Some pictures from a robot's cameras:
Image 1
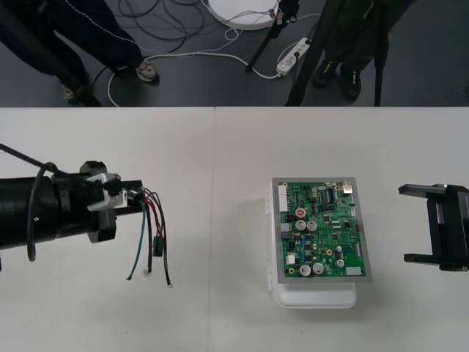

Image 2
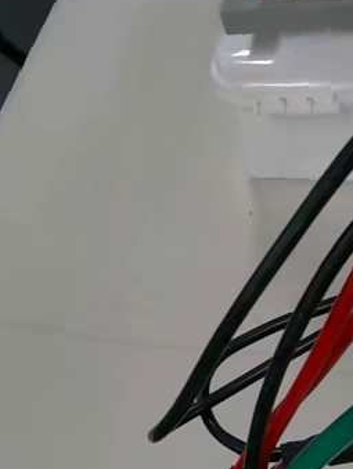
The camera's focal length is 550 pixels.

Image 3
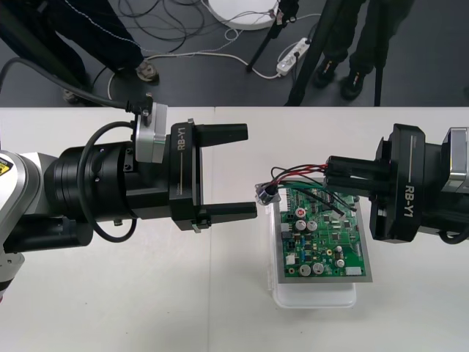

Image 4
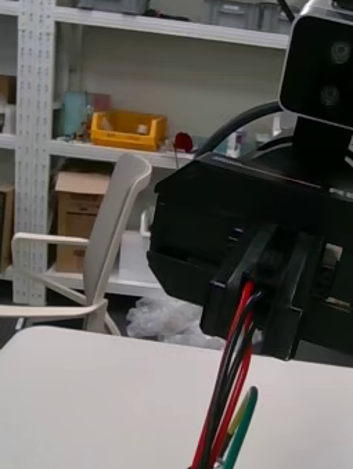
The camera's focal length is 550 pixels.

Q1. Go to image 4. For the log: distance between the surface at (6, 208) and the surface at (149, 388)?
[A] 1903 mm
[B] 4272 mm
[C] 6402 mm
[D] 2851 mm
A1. [A] 1903 mm

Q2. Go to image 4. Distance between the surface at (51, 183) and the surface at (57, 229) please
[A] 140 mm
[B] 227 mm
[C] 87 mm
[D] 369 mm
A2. [B] 227 mm

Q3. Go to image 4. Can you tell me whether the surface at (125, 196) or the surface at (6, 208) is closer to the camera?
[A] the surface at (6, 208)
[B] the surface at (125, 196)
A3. [B] the surface at (125, 196)

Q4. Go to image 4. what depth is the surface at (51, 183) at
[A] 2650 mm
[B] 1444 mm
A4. [A] 2650 mm

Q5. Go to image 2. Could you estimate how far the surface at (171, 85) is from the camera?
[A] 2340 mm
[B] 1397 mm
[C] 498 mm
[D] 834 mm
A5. [C] 498 mm

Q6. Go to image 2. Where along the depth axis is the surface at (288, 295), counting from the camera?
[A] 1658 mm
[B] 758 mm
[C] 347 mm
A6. [C] 347 mm

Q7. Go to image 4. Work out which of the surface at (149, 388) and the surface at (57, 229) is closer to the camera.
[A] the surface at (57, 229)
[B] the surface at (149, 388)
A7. [B] the surface at (149, 388)

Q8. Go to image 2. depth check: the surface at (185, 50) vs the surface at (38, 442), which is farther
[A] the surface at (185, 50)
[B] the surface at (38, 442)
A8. [A] the surface at (185, 50)

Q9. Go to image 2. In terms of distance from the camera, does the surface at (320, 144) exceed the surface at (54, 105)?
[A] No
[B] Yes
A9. [A] No

